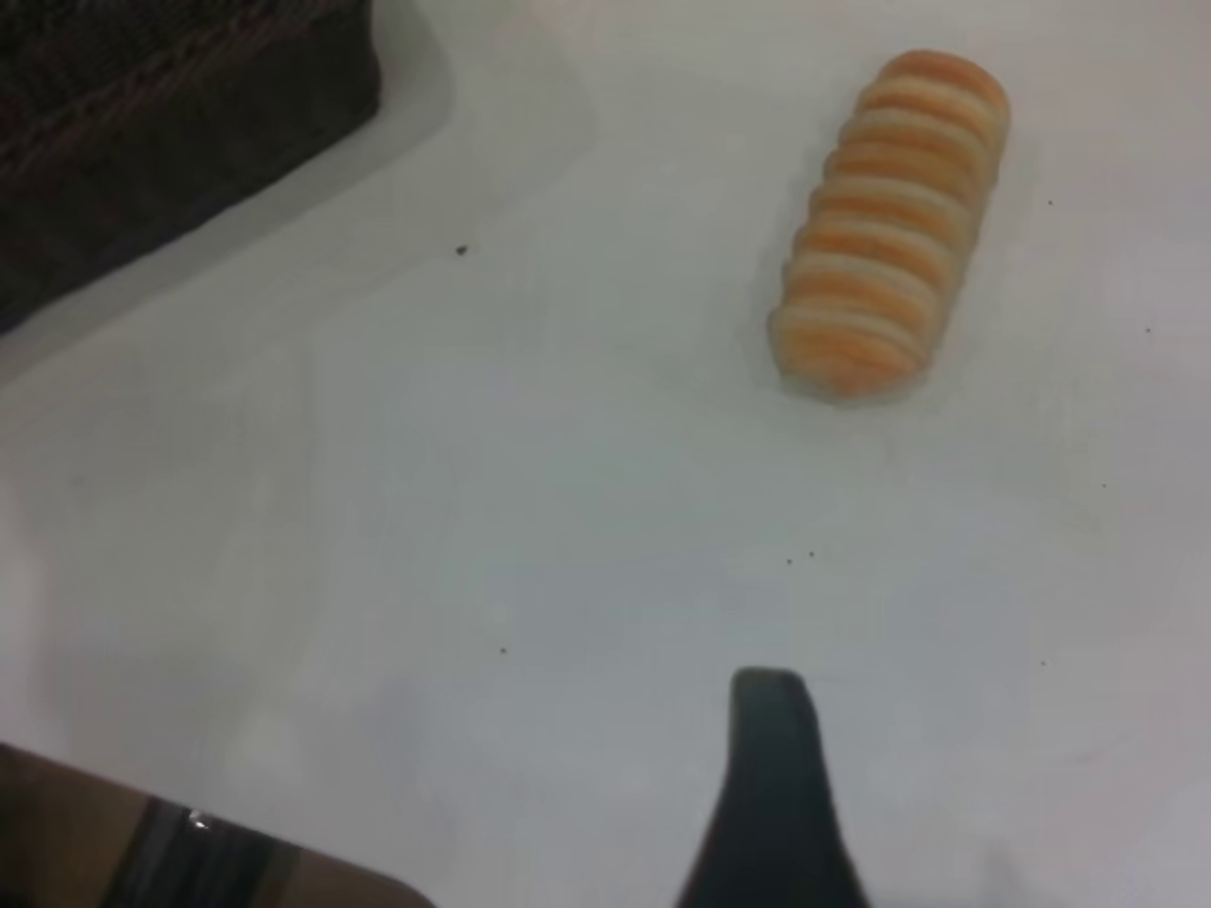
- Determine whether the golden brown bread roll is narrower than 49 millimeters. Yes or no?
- no
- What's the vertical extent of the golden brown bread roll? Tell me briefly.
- Its top is 41 millimeters up.
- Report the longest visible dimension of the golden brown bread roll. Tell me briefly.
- Best guess, 144 millimeters.
